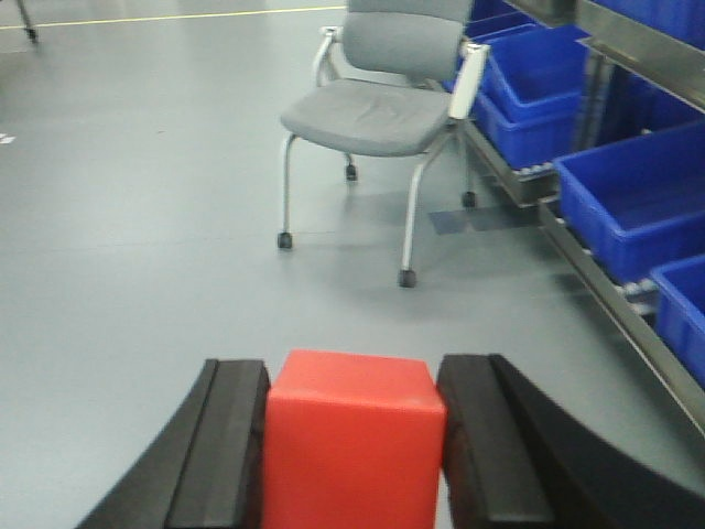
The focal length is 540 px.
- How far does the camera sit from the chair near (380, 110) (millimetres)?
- 1560 mm.
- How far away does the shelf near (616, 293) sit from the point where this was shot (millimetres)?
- 1233 mm.
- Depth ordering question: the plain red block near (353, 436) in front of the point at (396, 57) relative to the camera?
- Yes.
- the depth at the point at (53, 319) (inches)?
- 60.5 in.
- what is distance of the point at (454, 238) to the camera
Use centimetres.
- 175.4 cm.
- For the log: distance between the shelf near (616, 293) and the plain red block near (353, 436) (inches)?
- 50.4 in.
